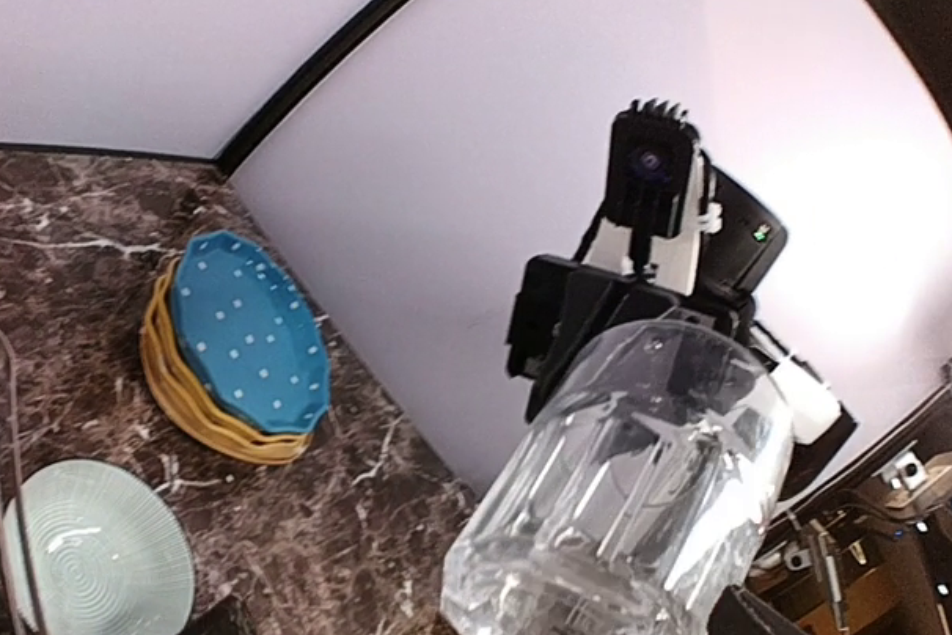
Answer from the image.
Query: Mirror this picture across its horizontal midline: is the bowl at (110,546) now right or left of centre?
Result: left
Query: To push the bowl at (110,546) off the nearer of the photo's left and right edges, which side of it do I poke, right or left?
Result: right
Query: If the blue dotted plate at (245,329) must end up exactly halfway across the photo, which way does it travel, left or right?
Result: right
